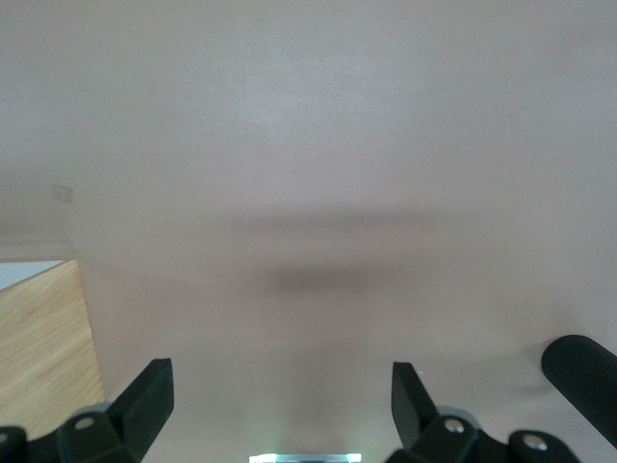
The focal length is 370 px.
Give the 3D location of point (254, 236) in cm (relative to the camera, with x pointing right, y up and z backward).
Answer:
(-8.4, -0.6, -56.0)

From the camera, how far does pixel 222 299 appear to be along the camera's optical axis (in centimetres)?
58.4

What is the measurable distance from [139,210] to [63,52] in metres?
0.234

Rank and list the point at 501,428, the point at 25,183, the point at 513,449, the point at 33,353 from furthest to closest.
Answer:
the point at 501,428, the point at 25,183, the point at 33,353, the point at 513,449

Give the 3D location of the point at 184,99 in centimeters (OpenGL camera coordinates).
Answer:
(-17.6, 18.5, -51.7)

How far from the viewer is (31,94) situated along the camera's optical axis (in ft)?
1.697

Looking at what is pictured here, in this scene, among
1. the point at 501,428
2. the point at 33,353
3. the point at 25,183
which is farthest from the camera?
the point at 501,428

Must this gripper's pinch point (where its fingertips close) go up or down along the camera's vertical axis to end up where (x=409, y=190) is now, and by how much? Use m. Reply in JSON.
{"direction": "up", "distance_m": 0.121}

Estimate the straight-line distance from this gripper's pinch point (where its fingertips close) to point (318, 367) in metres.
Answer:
0.475

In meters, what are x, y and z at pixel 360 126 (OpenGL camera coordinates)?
(0.069, 0.149, -0.522)

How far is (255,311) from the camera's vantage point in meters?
0.588

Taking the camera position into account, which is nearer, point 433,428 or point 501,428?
point 433,428

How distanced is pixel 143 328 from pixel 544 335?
64.4 centimetres

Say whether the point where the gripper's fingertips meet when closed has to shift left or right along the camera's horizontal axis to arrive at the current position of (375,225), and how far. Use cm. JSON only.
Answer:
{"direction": "right", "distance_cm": 10.6}

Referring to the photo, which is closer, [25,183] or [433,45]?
[433,45]

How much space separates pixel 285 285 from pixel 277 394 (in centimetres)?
19.4

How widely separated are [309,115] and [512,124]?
0.931 ft

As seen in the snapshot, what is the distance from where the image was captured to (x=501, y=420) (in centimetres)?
63.0

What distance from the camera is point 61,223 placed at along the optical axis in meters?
0.559

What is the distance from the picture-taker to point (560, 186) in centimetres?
53.8

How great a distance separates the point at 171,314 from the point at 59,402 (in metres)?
0.187

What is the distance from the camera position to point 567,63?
0.499 meters

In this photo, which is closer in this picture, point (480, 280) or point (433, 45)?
point (433, 45)

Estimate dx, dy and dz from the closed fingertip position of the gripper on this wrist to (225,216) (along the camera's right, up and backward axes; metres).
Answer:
(-0.116, 0.084, -0.390)

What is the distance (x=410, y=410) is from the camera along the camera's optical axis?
12.1 centimetres

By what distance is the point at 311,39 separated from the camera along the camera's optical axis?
0.496m

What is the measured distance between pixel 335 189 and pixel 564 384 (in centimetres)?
44.5
